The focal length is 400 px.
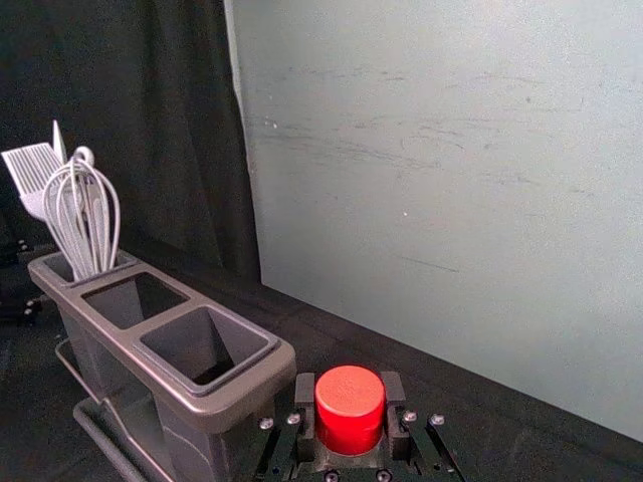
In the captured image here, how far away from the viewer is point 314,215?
0.885m

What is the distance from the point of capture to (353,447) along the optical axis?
0.143 m

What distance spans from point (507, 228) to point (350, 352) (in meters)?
0.362

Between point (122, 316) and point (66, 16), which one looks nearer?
point (122, 316)

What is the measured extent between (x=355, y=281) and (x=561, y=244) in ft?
1.359

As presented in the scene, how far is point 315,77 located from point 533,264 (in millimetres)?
515

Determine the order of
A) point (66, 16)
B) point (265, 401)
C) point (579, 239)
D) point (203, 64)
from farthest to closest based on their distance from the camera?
1. point (203, 64)
2. point (66, 16)
3. point (579, 239)
4. point (265, 401)

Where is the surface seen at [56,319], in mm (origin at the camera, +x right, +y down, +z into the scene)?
(-346, 102, 513)

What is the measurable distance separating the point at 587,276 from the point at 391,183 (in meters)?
0.347

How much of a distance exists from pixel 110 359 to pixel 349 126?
1.934 ft

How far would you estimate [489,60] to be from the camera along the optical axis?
1.869ft

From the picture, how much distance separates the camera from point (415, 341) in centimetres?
83.7

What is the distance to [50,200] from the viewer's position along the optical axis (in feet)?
0.882

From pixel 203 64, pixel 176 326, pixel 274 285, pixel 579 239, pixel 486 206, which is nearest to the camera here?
pixel 176 326

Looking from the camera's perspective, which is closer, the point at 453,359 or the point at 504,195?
the point at 504,195

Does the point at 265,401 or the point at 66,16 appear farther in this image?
the point at 66,16

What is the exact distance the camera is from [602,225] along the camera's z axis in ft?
1.817

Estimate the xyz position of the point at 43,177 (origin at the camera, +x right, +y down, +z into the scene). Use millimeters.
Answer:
(-194, -45, 274)

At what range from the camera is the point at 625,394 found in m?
0.612

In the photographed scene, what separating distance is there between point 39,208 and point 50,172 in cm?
2.7

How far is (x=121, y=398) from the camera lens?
1.045 feet

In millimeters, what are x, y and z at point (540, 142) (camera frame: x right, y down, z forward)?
(316, -144, 566)

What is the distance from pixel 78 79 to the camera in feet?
2.446
